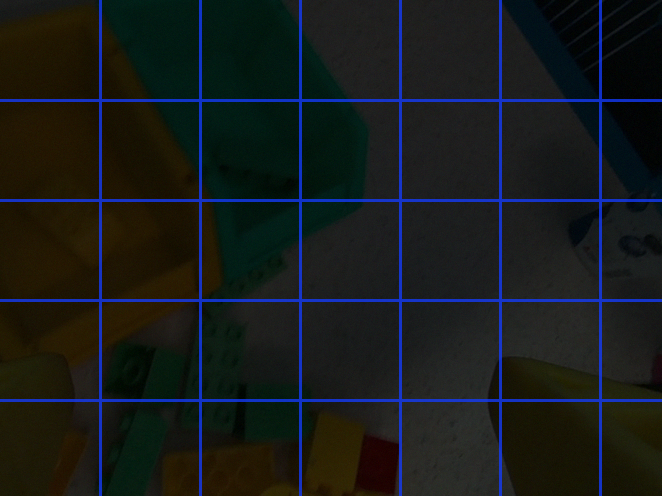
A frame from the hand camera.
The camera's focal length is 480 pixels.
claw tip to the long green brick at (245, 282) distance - 0.22 m.
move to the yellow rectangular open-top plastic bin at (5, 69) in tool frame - Left by 0.16 m, up by 0.02 m and forward by 0.21 m.
